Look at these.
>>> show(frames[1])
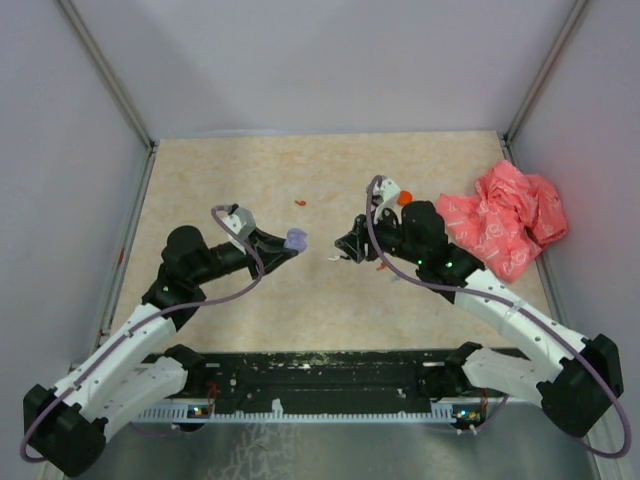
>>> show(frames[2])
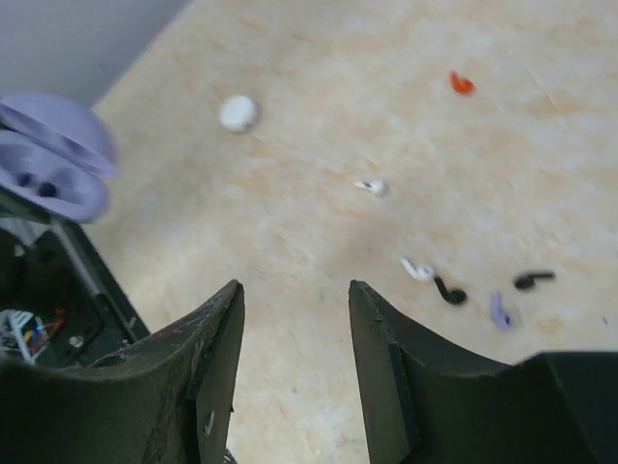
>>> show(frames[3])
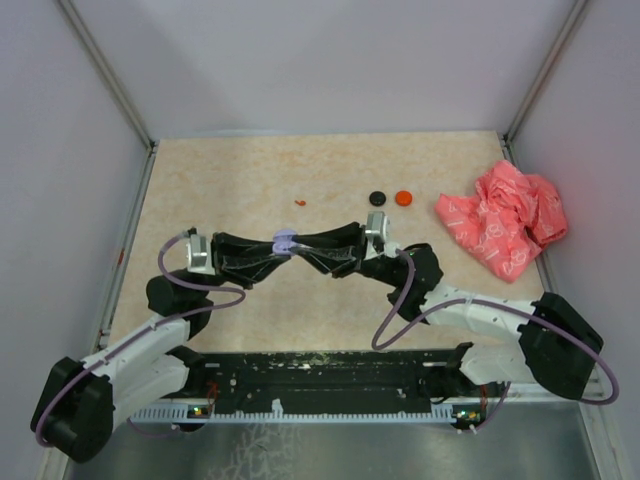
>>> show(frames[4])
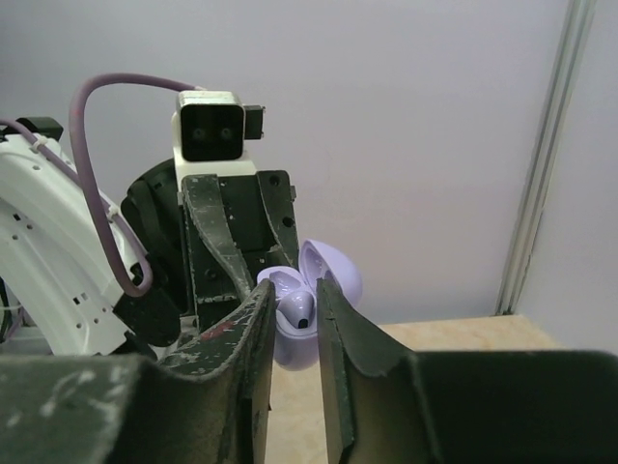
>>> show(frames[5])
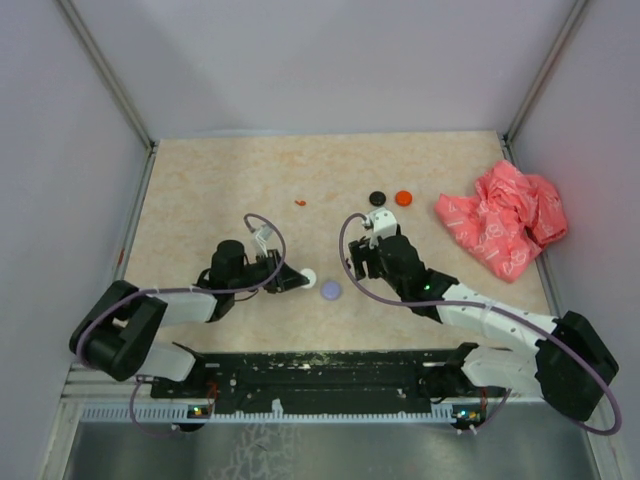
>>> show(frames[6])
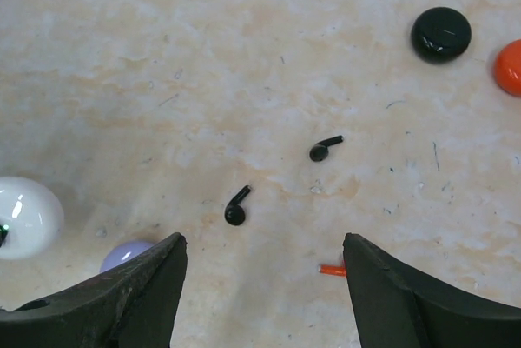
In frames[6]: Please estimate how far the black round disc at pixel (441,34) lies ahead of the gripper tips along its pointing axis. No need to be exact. 200 mm
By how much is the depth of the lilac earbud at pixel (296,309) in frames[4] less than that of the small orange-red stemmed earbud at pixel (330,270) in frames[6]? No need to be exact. 104 mm
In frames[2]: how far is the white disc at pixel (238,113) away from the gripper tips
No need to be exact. 373 mm
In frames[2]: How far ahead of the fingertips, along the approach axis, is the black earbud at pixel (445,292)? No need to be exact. 94 mm
